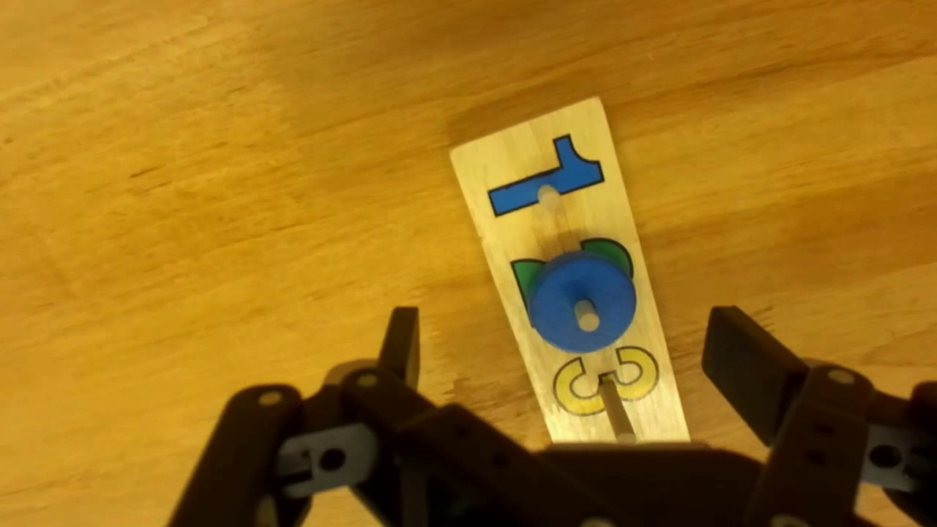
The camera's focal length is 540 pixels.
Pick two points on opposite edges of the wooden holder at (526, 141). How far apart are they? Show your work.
True span ~ 5.5 cm
Edges: (507, 315), (647, 268)
Apparent span = sqrt((647 - 507)**2 + (315 - 268)**2) = 148 px
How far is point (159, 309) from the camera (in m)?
0.214
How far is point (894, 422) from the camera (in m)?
0.110
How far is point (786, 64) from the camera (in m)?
0.178
